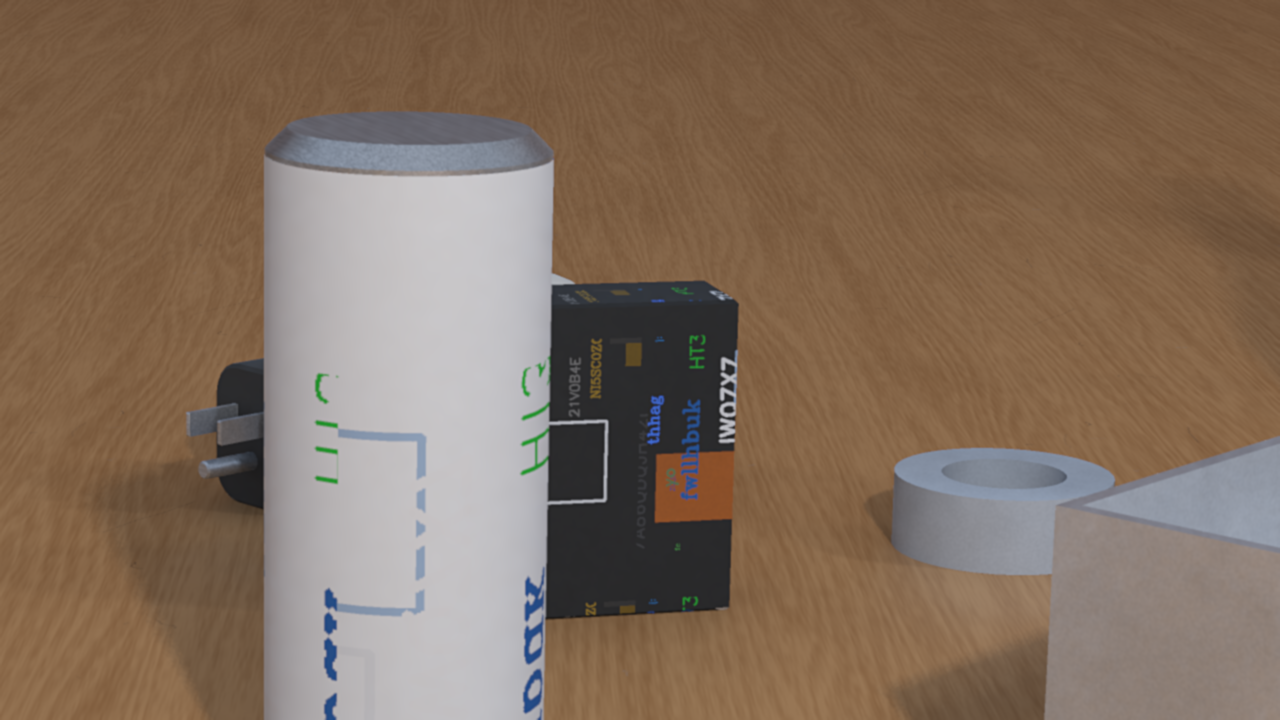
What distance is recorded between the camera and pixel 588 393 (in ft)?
2.474

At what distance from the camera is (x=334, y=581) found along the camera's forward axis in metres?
0.594

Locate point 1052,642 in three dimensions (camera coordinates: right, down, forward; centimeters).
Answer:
(7.4, 5.1, 58.8)

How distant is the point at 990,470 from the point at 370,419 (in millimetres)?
301

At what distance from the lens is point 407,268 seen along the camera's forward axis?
0.579m

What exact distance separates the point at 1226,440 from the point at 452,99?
30.94 inches

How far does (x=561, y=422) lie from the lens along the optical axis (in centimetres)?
75.4

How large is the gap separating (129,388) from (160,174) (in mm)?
430

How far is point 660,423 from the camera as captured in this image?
76.0cm

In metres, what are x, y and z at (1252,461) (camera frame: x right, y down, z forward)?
(0.118, 0.019, 0.628)

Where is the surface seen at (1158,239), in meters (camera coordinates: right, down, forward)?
(0.208, -0.048, 1.310)

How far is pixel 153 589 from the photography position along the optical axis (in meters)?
0.781

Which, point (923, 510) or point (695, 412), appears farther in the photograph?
point (923, 510)

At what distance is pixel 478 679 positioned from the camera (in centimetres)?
60.0

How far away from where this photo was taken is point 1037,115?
1.677 metres

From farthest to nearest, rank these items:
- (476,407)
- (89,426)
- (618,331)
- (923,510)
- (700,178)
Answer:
(700,178) → (89,426) → (923,510) → (618,331) → (476,407)

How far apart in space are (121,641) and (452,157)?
206mm

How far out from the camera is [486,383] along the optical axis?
58.9 centimetres

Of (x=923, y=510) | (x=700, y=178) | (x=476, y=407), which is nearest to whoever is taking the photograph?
(x=476, y=407)

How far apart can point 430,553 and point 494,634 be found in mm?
21

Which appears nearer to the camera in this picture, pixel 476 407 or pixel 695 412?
pixel 476 407

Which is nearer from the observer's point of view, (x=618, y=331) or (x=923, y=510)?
(x=618, y=331)
